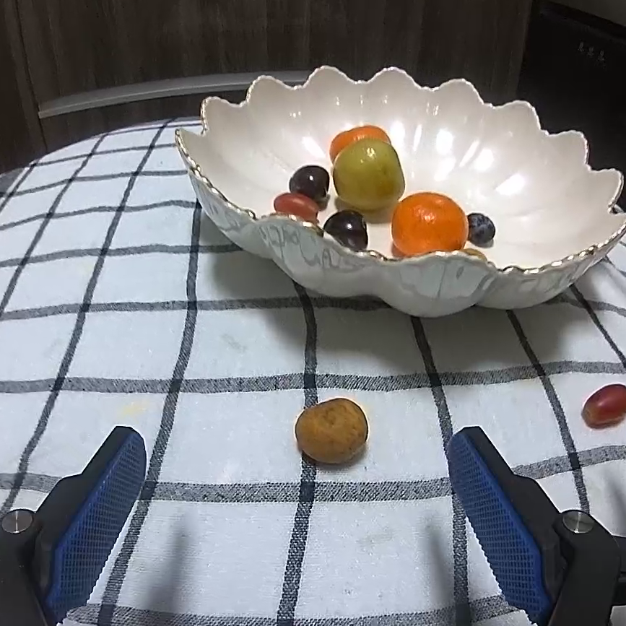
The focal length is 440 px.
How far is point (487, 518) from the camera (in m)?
0.085
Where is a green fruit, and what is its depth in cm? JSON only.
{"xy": [367, 172], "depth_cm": 25.9}
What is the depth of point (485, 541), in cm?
8.4
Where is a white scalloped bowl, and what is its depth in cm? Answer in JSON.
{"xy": [492, 159], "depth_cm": 32.1}
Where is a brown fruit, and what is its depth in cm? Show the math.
Position in the image: (331, 429)
Endpoints: (297, 444), (366, 421)
Size in pixels = √((366 − 297)² + (444 − 421)²) = 73 px
Real size ≈ 2.7 cm
Distance from the camera = focal length × real size ÷ size in pixels = 440 × 2.7 ÷ 73 = 16.3 cm
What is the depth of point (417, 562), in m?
0.138
